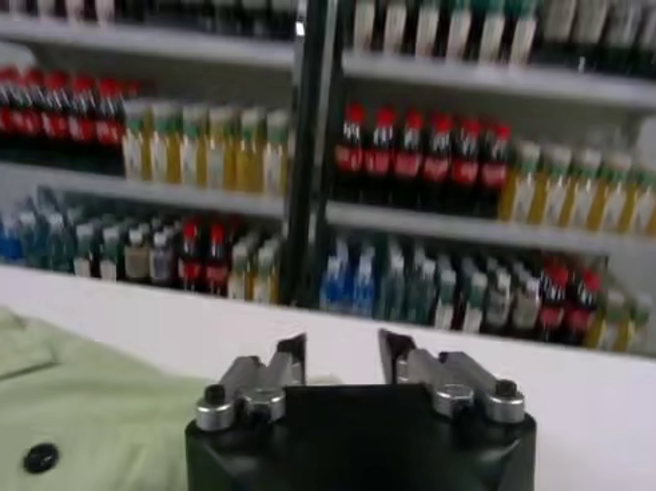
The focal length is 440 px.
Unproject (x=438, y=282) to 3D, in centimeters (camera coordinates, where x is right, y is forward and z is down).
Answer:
(22.1, 87.7, 7.3)

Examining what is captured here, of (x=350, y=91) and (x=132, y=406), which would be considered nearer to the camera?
(x=132, y=406)

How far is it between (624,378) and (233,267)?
2.437 feet

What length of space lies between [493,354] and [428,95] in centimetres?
80.0

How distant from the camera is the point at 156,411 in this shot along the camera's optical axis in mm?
236

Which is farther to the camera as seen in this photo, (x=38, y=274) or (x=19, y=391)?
(x=38, y=274)

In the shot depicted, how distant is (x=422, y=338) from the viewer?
31.8 centimetres

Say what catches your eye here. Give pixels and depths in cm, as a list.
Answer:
- shirt [23,394]: 23.8 cm

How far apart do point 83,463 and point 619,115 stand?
1.146 metres

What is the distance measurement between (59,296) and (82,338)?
65 mm

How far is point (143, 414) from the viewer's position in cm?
23.5

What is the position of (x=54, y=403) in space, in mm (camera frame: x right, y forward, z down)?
(-146, 236, 84)

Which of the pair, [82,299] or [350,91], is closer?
[82,299]

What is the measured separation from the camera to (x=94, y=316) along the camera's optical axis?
311 millimetres

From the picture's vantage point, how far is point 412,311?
34.97 inches

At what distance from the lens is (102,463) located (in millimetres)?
204

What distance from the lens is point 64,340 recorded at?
0.279 metres

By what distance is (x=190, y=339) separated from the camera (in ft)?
0.969
